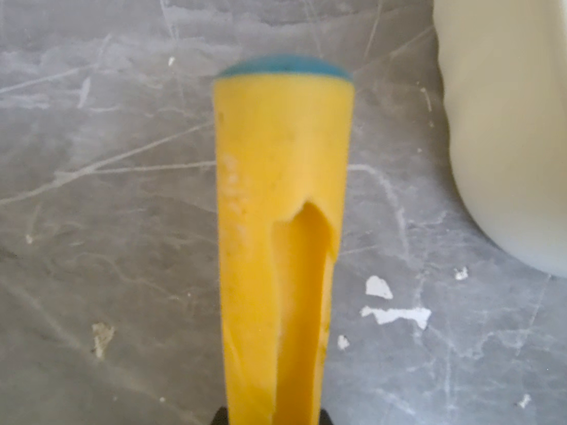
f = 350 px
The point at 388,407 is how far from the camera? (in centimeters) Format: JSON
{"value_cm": 12}
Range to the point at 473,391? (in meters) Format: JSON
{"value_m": 0.12}
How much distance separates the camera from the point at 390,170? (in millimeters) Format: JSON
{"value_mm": 131}
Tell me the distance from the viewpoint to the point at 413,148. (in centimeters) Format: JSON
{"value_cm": 13}
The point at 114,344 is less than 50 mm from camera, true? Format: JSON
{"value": false}
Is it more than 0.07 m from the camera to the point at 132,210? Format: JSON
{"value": true}
